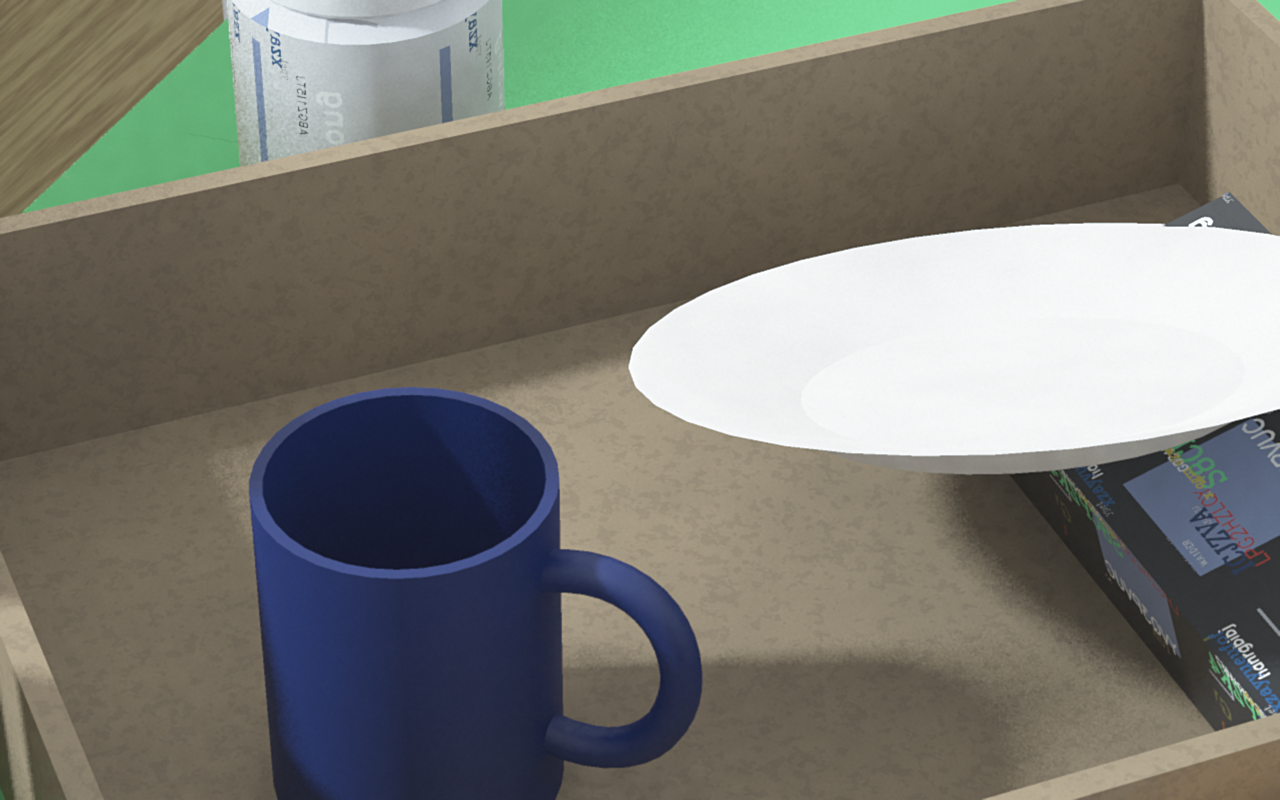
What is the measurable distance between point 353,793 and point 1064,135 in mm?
335

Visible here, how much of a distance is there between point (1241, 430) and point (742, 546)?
0.440 ft

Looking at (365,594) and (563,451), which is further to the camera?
(563,451)

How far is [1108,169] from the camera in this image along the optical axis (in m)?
1.041

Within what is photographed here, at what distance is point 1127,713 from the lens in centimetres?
86.4

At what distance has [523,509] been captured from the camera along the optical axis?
0.824m

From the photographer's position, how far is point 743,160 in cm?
98.5

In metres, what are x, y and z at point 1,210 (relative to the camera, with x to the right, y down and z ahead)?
(-0.299, -0.089, 1.636)

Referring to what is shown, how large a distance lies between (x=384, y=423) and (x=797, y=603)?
0.133m

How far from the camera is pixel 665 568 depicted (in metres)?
0.909

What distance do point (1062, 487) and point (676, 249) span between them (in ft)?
0.514

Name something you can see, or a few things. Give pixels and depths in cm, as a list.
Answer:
- plate (984, 347): 89.4 cm

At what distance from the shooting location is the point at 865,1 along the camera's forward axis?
45.16 inches

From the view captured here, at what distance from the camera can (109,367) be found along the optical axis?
3.088 ft

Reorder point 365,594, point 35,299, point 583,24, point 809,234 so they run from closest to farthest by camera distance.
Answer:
point 365,594
point 35,299
point 809,234
point 583,24

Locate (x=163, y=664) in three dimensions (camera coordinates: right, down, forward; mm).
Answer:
(-120, 66, 878)

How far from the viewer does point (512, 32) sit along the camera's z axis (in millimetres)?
1131

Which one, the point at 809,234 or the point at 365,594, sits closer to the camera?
the point at 365,594
